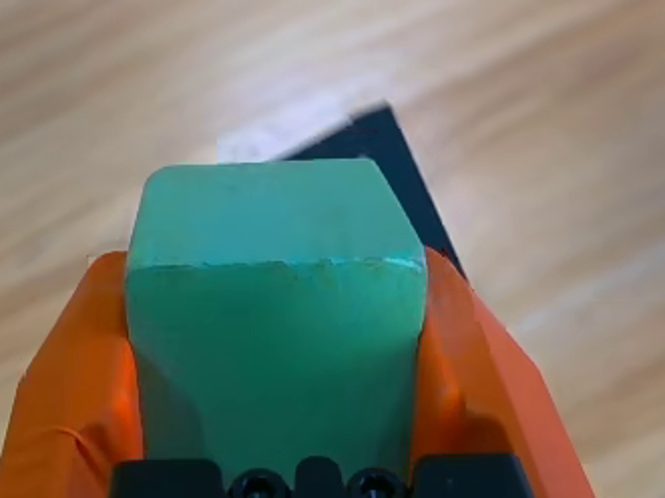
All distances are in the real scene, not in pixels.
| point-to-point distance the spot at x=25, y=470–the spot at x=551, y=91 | 34.3 centimeters |
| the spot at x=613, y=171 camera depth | 40.5 centimeters |
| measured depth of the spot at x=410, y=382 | 11.6 centimeters |
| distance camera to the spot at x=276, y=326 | 10.9 centimeters |
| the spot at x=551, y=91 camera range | 38.7 centimeters |
